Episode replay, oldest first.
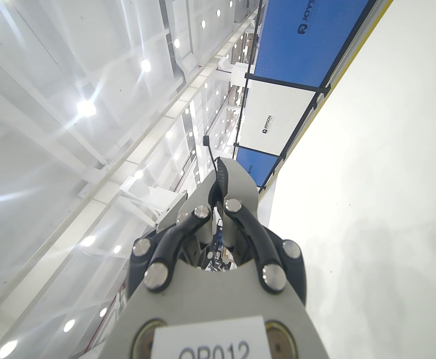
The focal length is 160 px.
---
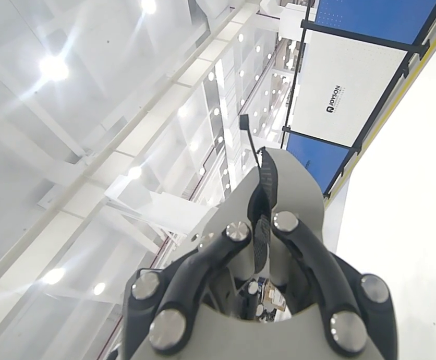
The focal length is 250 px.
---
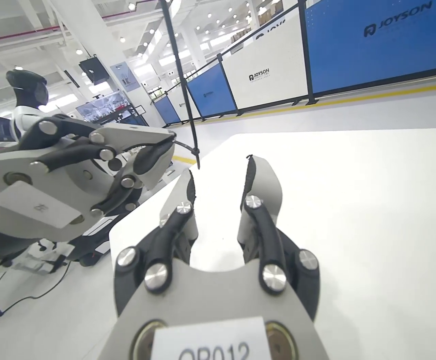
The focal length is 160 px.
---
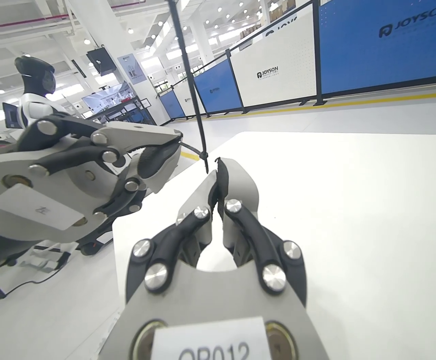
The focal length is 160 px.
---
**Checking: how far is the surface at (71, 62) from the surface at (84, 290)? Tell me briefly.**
That's roughly 5.68 meters.

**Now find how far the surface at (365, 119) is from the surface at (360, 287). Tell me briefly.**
About 1.86 meters, straight-line.

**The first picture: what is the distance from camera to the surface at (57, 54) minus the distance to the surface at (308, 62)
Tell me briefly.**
By about 2.34 meters.

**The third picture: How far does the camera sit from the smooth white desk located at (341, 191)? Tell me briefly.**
The camera is 0.26 meters from the smooth white desk located at (341, 191).

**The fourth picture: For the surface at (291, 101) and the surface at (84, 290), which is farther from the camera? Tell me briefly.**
I think the surface at (291, 101).

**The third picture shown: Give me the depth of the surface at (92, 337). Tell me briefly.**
Looks like 0.98 meters.

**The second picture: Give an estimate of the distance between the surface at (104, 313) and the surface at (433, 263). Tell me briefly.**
9.58 meters or so.

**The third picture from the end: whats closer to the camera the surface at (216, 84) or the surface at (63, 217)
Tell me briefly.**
Looks like the surface at (63, 217).

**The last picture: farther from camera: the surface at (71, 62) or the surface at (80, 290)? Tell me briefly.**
That would be the surface at (71, 62).

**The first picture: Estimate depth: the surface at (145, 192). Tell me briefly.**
The depth is 6.30 meters.

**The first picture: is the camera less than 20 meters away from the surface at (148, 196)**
yes

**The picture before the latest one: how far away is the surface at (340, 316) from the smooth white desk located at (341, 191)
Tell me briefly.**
Just about 0.17 meters.

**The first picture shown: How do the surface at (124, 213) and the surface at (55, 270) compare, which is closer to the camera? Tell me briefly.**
Pretty sure it's the surface at (55, 270).

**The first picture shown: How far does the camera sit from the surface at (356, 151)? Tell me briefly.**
Around 0.22 meters.

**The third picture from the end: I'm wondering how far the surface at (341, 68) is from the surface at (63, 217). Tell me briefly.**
Looks like 6.88 meters.

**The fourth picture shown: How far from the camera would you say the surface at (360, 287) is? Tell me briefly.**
Approximately 0.16 meters.

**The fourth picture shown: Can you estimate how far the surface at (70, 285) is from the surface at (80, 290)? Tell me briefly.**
That's roughly 0.20 meters.

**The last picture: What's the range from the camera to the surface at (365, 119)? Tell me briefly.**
I'd say 1.44 meters.

